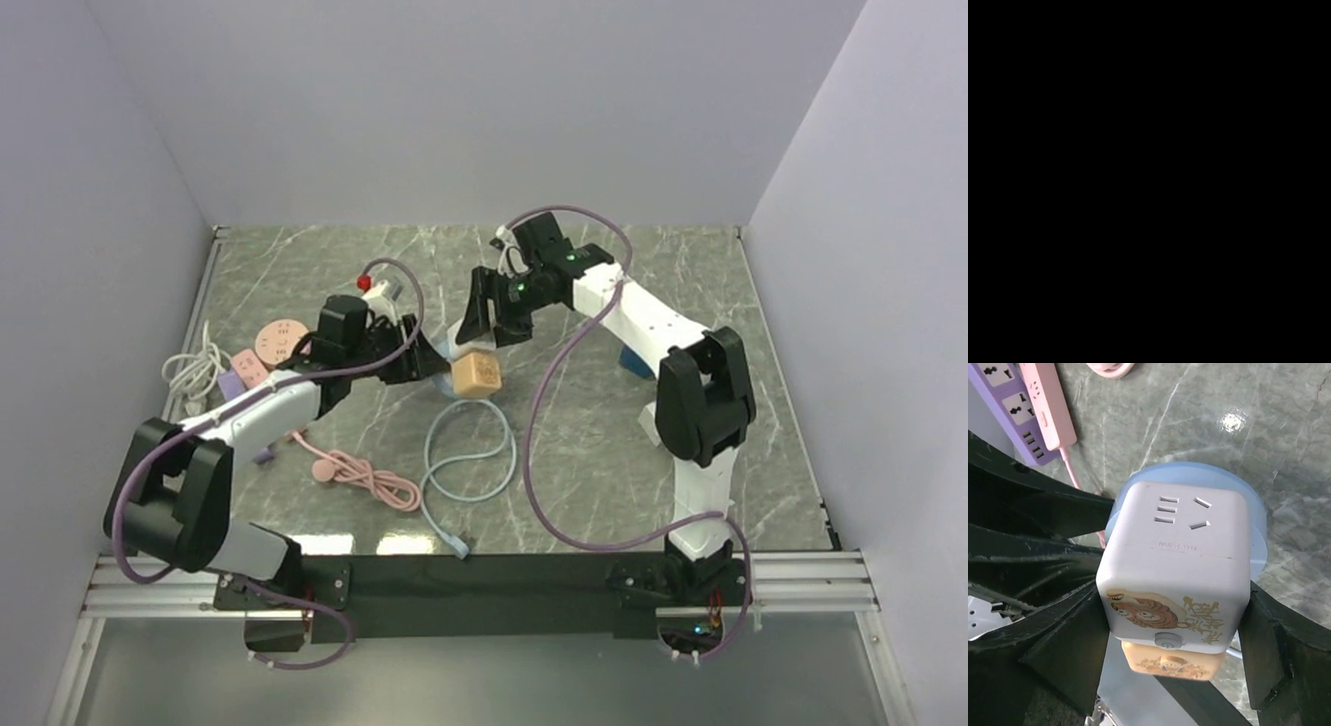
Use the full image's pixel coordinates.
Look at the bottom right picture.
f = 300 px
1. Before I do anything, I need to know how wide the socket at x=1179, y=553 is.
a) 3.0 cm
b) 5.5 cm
b
